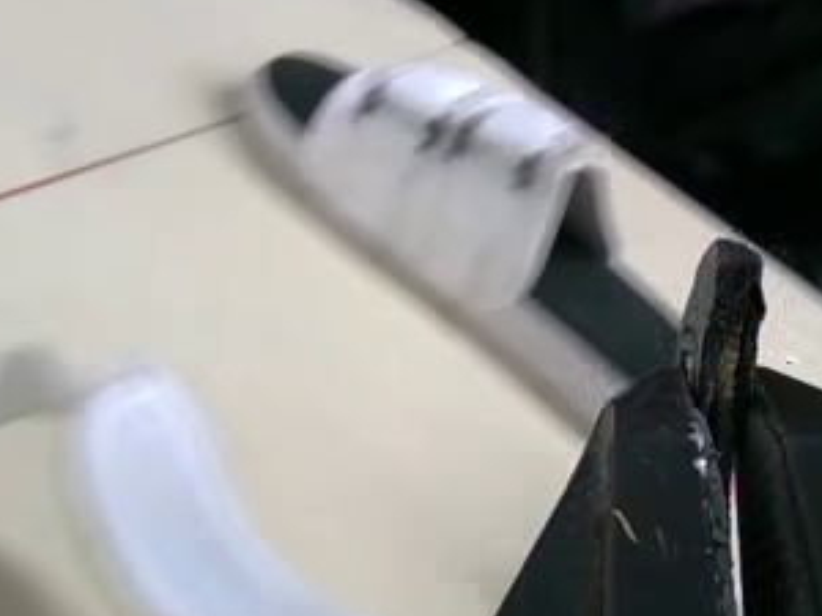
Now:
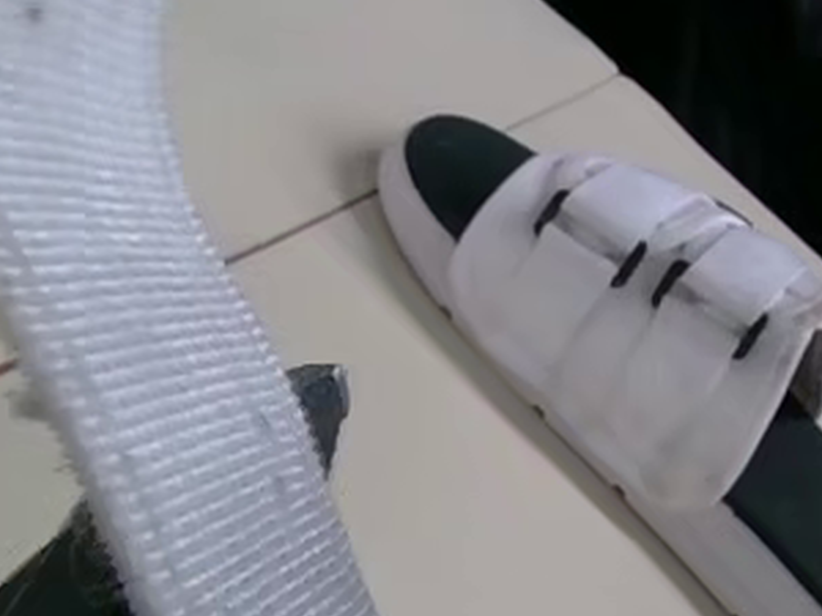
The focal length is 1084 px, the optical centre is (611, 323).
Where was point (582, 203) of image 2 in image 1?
[388, 97]
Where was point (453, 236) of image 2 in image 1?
[298, 134]
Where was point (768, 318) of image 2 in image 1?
[537, 160]
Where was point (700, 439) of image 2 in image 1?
[498, 255]
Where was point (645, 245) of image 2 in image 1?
[438, 120]
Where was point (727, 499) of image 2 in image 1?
[533, 295]
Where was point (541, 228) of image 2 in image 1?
[359, 117]
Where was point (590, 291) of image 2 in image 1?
[402, 158]
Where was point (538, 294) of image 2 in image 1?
[367, 165]
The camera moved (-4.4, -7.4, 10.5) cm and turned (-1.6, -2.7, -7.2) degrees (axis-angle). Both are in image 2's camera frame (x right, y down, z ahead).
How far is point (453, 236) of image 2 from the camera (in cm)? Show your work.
In image 1: (298, 134)
Lens distortion: small
With the camera's turn undone = (298, 134) rotated by (1.6, 2.7, 7.2) degrees = (379, 71)
Disparity in y = 71 - 236 = -165 px
Pixels from centre = 71 - 323 = -252 px
Depth = (focal length · move down - pixels from centre · move ahead) / disparity = (1084 · (-7.4) - (-252) · 10.5) / (-165) = (-8021.6 - (-2646)) / (-165) = -5375.6 / (-165) = 32.6 cm
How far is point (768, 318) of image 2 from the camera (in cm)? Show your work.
In image 1: (537, 160)
Lens distortion: small
With the camera's turn undone = (537, 160) rotated by (1.6, 2.7, 7.2) degrees = (611, 124)
Disparity in y = 124 - 318 = -194 px
Pixels from centre = 124 - 323 = -199 px
Depth = (focal length · move down - pixels from centre · move ahead) / disparity = (1084 · (-7.4) - (-199) · 10.5) / (-194) = (-8021.6 - (-2089.5)) / (-194) = -5932.1 / (-194) = 30.6 cm
